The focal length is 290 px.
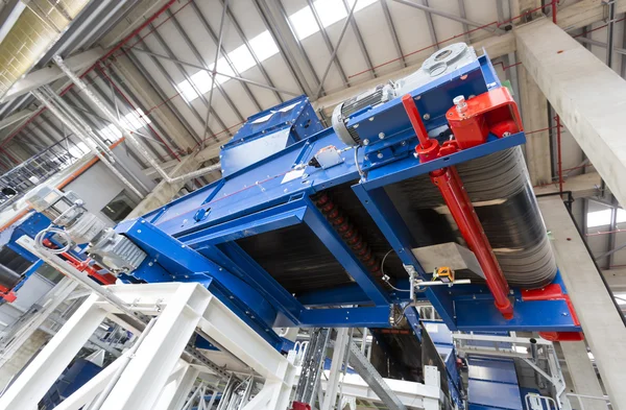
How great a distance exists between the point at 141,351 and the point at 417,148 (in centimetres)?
184

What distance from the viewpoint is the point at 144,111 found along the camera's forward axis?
9.71 m

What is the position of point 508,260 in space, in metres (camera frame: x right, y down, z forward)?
(1.31, 0.37, 1.91)

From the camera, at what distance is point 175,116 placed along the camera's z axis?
9.95 m

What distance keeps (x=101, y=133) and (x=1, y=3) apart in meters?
5.38

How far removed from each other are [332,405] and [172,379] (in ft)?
5.77

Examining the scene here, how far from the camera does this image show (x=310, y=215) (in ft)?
6.63

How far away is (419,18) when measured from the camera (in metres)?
6.34

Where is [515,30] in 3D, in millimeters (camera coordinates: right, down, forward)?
(3805, -3267, 5371)

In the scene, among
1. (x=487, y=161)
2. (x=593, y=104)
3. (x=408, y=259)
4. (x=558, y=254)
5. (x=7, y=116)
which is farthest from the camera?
(x=7, y=116)

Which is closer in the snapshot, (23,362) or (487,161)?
(487,161)

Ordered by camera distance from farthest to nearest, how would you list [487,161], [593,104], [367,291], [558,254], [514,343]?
[514,343], [558,254], [593,104], [367,291], [487,161]

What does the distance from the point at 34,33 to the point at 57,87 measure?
13.9 ft

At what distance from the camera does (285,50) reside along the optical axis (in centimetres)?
751

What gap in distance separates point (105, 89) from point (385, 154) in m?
11.3

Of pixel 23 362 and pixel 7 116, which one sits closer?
pixel 23 362

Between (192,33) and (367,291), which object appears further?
(192,33)

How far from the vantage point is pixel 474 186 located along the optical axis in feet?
5.38

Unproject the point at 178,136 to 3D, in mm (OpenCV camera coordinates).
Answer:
(-4669, -2398, 9977)

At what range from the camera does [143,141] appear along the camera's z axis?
10.5 metres

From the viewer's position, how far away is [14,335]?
588cm

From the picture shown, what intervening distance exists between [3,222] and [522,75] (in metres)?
9.97

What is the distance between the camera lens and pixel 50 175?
7902 mm
